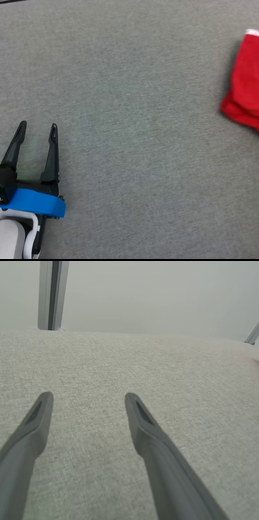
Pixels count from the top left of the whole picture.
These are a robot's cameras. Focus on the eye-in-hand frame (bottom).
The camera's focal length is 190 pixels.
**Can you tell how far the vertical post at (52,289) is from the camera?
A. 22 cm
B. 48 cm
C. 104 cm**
B

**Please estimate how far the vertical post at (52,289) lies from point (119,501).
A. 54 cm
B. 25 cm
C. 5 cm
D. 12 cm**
A

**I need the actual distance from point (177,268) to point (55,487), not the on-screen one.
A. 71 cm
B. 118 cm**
A

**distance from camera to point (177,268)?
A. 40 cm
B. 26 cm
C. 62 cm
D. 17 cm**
C

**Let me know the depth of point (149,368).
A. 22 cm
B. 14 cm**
A

